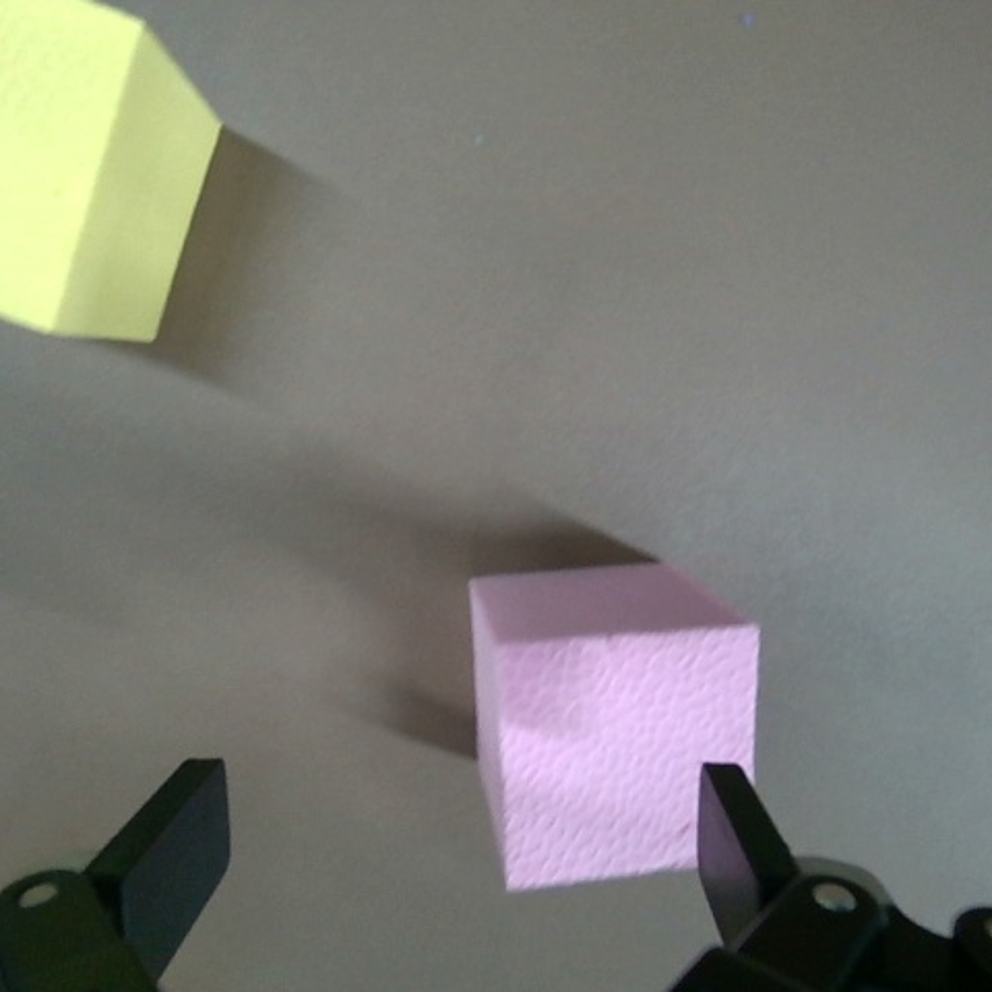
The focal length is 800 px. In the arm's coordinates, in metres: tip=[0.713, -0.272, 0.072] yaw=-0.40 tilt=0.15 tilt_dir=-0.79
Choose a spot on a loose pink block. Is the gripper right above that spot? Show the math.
Loose pink block: pixel (614, 724)
Going straight down, the gripper lands at: (443, 677)
Error right in the picture ≈ 0.036 m
Error up in the picture ≈ 0.011 m, after correcting for the viewing angle (in raw pixels, the point is below the landing spot)
Picture right, in the arm's axes = (cos(yaw), sin(yaw)) = (cos(-0.40), sin(-0.40)) = (0.921, -0.389)
Picture up, in the arm's axes = (-sin(yaw), cos(yaw)) = (0.389, 0.921)
Move = error right · picture right + error up · picture up = 0.036 · (0.921, -0.389) + 0.011 · (0.389, 0.921) = (0.037, -0.004) m
New position = tip + move = (0.713, -0.272) + (0.037, -0.004) = (0.750, -0.276) m
Distance to move = √(0.037² + (-0.004)²) = 0.037 m
Lined up (within 0.02 m)? 0.037 ≥ 0.02, so no
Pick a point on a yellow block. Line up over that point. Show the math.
Yellow block: pixel (11, 158)
Going straight down, the gripper lands at: (443, 677)
Error right in the picture ≈ -0.079 m
Error up in the picture ≈ 0.130 m
Picture right, in the arm's axes = (cos(yaw), sin(yaw)) = (cos(-0.40), sin(-0.40)) = (0.921, -0.389)
Picture up, in the arm's axes = (-sin(yaw), cos(yaw)) = (0.389, 0.921)
Move = error right · picture right + error up · picture up = -0.079 · (0.921, -0.389) + 0.130 · (0.389, 0.921) = (-0.022, 0.150) m
New position = tip + move = (0.713, -0.272) + (-0.022, 0.150) = (0.691, -0.122) m
Distance to move = √((-0.022)² + 0.150²) = 0.152 m
Lined up already (within 0.02 m)? 0.152 ≥ 0.02, so no
